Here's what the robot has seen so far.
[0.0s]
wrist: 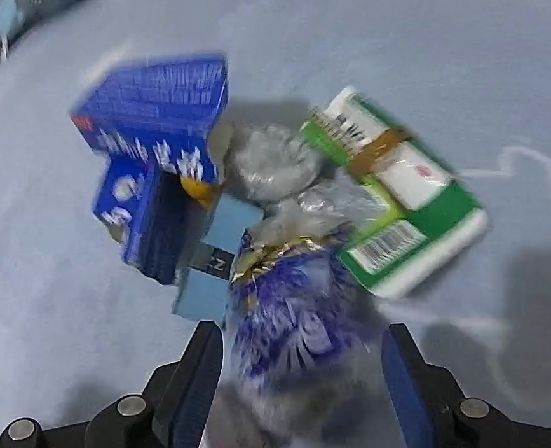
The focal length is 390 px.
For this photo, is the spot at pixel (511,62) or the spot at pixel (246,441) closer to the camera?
The spot at pixel (246,441).
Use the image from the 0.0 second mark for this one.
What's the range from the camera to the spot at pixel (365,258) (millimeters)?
Roughly 146 millimetres.
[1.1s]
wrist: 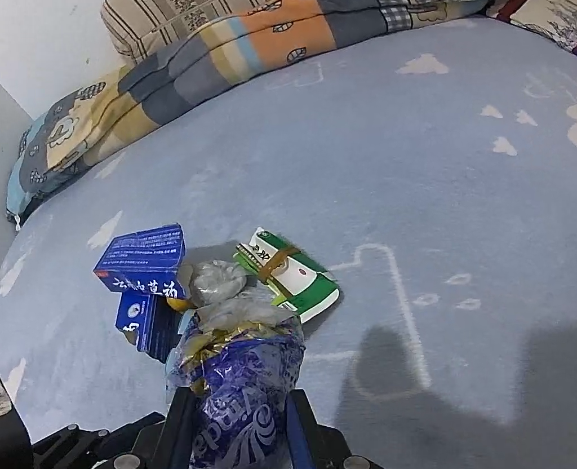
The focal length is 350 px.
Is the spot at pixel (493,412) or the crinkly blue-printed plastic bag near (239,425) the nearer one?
The crinkly blue-printed plastic bag near (239,425).
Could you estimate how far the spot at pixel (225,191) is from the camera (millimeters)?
Roughly 421 millimetres.
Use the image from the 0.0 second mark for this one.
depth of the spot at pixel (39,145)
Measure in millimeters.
Roughly 358 millimetres.
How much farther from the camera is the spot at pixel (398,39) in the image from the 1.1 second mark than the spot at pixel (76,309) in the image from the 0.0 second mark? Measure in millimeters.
394 millimetres.
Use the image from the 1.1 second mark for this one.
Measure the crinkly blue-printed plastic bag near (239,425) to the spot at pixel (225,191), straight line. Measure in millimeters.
Roughly 350 millimetres.
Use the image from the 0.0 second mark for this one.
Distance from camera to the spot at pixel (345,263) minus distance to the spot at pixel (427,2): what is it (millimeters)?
Roughly -116 millimetres.
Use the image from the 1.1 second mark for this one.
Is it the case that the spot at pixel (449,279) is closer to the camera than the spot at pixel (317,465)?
No.
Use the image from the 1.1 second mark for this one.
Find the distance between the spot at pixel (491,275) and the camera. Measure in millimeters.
Roughly 215 millimetres.
